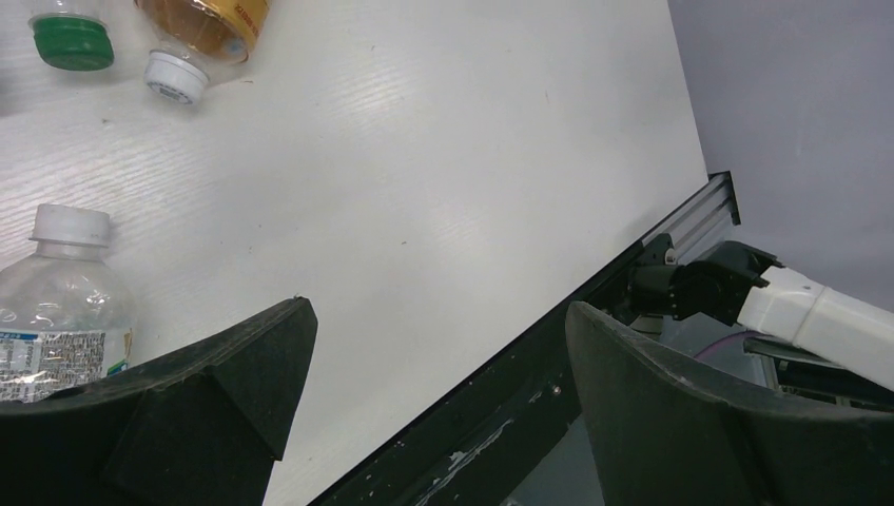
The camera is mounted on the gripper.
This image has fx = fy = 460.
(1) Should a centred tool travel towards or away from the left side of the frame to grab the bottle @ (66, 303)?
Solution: Towards
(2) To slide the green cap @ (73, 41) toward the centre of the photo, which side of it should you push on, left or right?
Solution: Left
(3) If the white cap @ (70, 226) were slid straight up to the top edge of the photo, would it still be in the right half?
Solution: No
